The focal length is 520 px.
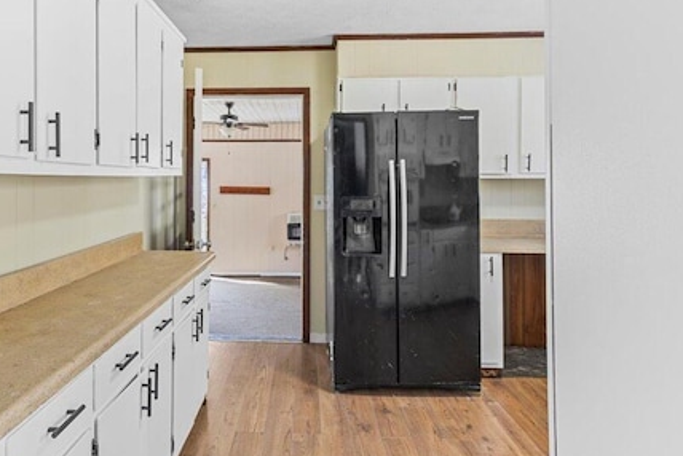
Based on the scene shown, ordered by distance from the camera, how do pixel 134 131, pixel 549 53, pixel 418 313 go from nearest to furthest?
pixel 549 53
pixel 134 131
pixel 418 313

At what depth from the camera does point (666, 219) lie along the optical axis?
72 cm

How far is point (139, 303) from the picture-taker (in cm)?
185

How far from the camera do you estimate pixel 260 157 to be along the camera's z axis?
7.82m

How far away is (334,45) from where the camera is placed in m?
4.15

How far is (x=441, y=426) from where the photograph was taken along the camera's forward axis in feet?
9.98

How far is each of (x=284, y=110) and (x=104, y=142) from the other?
4655 mm

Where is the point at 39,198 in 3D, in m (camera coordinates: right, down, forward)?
(-1.24, -0.12, 2.02)

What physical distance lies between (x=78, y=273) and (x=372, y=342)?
1831 millimetres

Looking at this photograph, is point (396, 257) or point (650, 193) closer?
point (650, 193)

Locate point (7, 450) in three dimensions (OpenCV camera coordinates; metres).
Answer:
(-0.66, 0.44, 0.99)

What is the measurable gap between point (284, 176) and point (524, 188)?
429cm

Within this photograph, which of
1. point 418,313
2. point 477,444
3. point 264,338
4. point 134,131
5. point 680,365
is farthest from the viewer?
point 264,338

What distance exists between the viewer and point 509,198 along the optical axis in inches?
168

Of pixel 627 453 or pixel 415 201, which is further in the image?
pixel 415 201

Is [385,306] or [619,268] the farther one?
[385,306]

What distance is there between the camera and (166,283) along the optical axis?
7.28ft

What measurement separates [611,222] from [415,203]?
96.8 inches

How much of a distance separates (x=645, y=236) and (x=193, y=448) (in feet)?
7.99

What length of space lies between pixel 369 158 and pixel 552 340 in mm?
2273

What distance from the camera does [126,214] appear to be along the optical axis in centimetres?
309

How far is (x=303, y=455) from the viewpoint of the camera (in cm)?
265

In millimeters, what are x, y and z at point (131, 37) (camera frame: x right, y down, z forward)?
(-925, -841, 2161)
